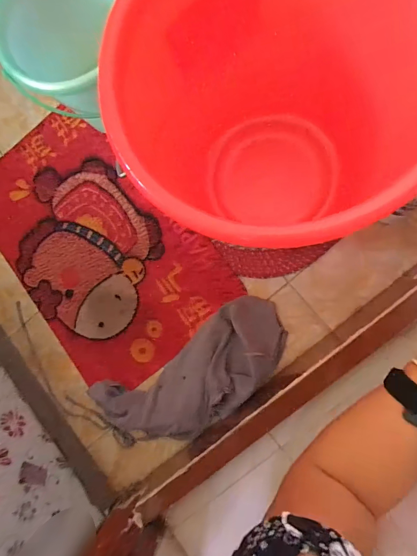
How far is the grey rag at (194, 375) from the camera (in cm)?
62.9
